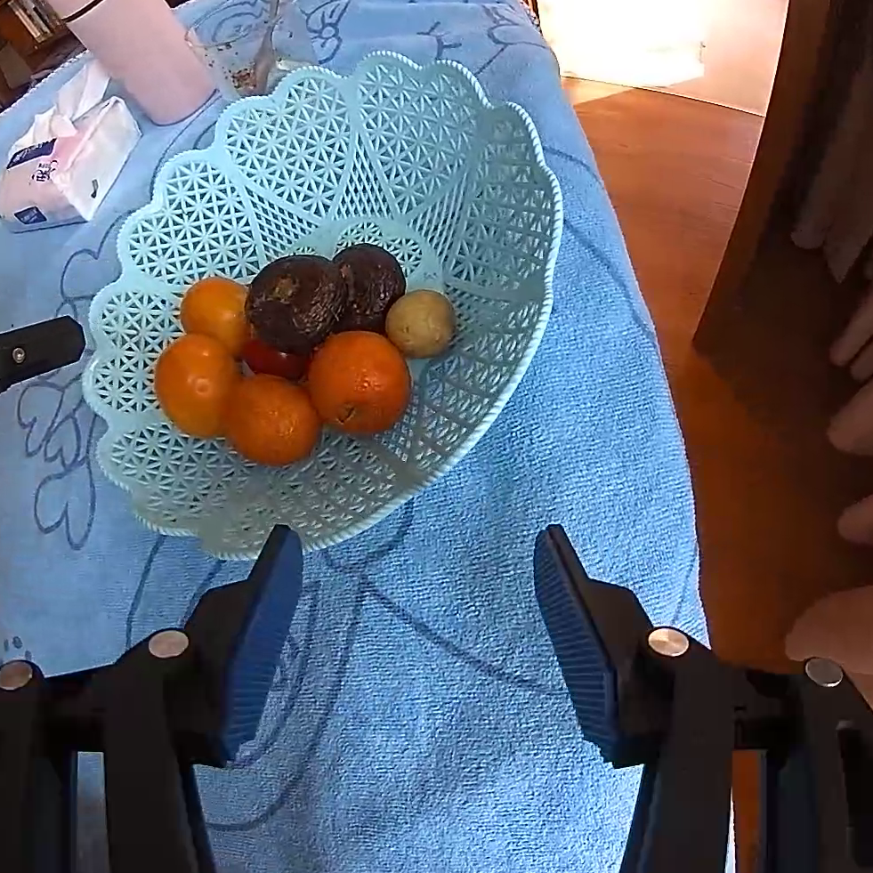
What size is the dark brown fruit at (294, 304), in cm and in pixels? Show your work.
Actual span: about 3.7 cm
Opposite edges: (285, 352), (304, 254)
Apparent span = sqrt((304 - 285)^2 + (352 - 254)^2) = 100 px
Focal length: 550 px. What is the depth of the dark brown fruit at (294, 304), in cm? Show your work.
Depth = focal length * actual span / apparent span = 550 * 3.7 / 100 = 20.4 cm
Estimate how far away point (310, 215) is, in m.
0.26
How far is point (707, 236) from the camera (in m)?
0.96
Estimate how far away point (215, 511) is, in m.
0.19
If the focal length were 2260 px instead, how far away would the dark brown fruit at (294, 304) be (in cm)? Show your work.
Depth = focal length * actual span / apparent span = 2260 * 3.7 / 100 = 83.6 cm
